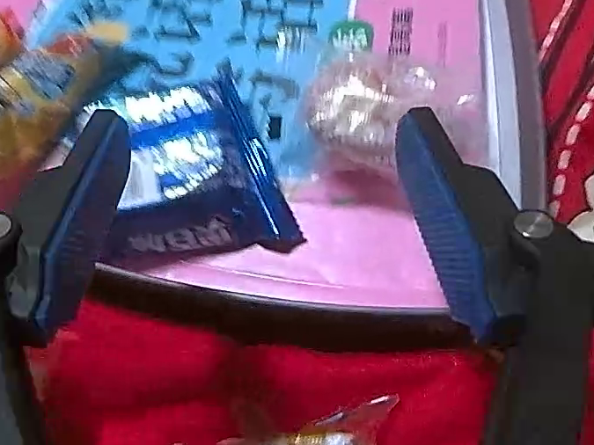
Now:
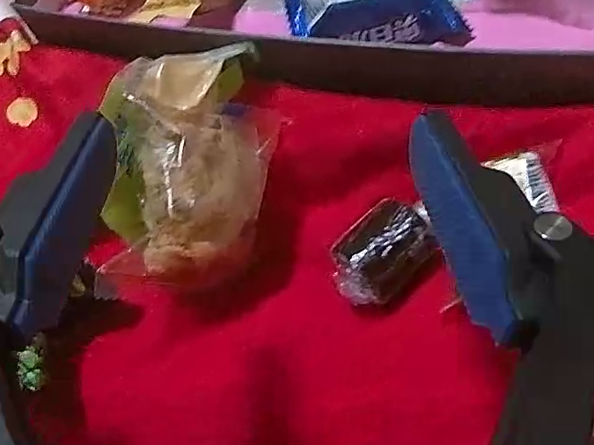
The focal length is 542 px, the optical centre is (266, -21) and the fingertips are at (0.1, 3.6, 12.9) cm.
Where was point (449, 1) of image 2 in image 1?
[277, 187]
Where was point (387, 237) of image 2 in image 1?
out of view
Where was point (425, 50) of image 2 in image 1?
[222, 284]
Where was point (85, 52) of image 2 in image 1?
out of view
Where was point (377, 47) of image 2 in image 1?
[162, 275]
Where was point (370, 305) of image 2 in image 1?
out of view
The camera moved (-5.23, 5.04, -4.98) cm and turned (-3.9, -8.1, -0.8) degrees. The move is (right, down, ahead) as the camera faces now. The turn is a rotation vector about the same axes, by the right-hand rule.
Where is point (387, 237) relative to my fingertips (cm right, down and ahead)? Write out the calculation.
Match in image 1: out of view, so can't triangulate
Estimated depth ≈ 15.3 cm
Right of the camera ≈ 3.8 cm
Down from the camera ≈ 8.1 cm
From the fingertips = (right, down, depth) - fingertips = (3.8, 8.1, 15.3) - (0.1, 3.6, 12.9) = (3.7, 4.5, 2.4) cm
Would the fingertips close on that exact spot? no
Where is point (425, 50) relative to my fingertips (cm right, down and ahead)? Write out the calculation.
Match in image 1: (222, 284)
Lens distortion: too large to triangulate
Estimated depth ≈ 18.3 cm
Right of the camera ≈ 5.6 cm
Down from the camera ≈ 2.5 cm
From the fingertips = (right, down, depth) - fingertips = (5.6, 2.5, 18.3) - (0.1, 3.6, 12.9) = (5.5, -1.1, 5.4) cm
Would the fingertips close on that exact spot? no
